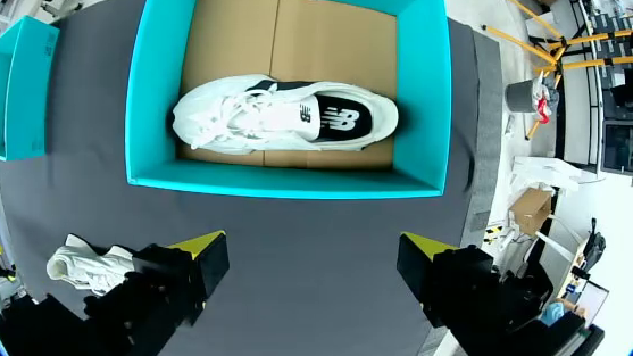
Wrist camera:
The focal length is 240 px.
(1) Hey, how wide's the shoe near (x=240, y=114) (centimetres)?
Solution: 7.9 cm.
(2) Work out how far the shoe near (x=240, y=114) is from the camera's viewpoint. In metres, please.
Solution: 0.266 m.
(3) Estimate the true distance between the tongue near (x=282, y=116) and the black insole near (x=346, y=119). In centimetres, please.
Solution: 9.5 cm.
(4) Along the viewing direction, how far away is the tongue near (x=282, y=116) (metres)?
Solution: 0.265 m.
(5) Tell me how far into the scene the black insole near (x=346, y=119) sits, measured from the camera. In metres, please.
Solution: 0.318 m.
